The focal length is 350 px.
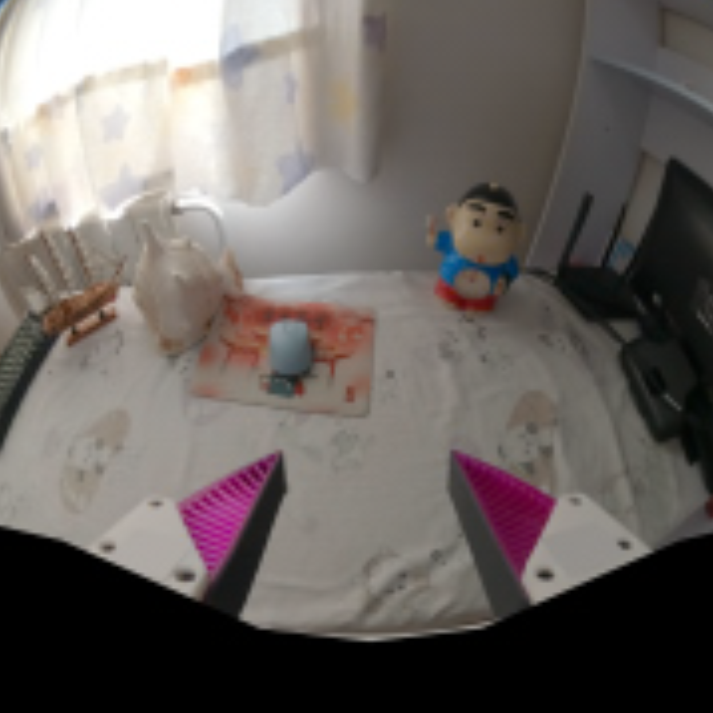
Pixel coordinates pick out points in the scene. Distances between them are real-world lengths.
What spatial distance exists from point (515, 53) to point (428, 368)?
0.692 metres

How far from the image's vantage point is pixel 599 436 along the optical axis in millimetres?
430

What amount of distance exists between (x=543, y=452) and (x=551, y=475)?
0.038 metres

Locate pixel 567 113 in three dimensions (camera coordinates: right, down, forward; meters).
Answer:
(0.494, -0.558, 0.546)

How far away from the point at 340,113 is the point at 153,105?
413mm

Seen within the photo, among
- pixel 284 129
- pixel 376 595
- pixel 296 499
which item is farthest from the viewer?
pixel 284 129

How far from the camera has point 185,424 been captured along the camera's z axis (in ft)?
1.420

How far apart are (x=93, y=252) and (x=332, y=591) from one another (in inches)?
24.39

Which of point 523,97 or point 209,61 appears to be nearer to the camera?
point 209,61

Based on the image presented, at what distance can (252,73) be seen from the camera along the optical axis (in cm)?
41.3

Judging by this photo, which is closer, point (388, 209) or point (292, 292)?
point (292, 292)

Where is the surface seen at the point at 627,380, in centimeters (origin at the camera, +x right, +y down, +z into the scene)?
(48.9, 5.7, 49.0)

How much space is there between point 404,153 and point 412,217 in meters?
0.168

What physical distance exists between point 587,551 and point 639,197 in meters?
1.068

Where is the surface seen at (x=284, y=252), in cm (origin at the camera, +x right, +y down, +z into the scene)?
(-18.8, -26.6, 86.4)

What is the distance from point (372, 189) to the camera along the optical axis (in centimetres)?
74.1

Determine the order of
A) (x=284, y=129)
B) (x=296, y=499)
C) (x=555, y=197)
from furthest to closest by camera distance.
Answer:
1. (x=555, y=197)
2. (x=284, y=129)
3. (x=296, y=499)

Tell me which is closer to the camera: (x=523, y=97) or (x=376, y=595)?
(x=376, y=595)

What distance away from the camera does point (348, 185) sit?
73.3 centimetres

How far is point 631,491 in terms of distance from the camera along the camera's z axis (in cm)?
36.5

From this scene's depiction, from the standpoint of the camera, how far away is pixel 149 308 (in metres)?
0.478

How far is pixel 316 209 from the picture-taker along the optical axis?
77.6 cm

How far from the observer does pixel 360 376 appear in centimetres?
50.0
